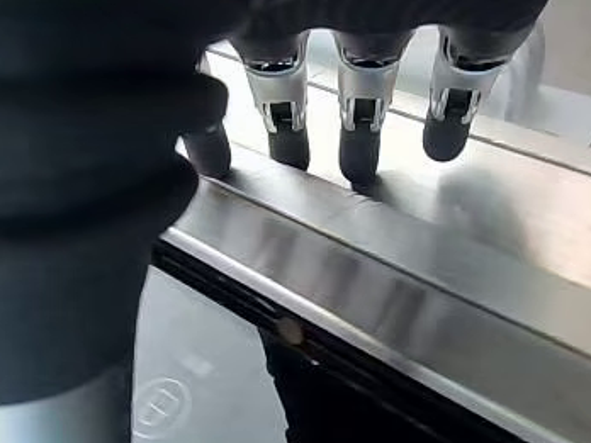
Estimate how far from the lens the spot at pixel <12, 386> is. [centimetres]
That's 6.8 cm.
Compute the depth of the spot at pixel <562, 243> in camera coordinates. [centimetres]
14.6 cm.
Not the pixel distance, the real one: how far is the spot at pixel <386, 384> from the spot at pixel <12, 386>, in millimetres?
I get 92 mm.
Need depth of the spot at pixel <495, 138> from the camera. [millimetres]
175 mm from the camera.
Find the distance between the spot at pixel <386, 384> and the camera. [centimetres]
Close to 13.5 cm.
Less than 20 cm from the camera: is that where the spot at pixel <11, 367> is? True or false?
True
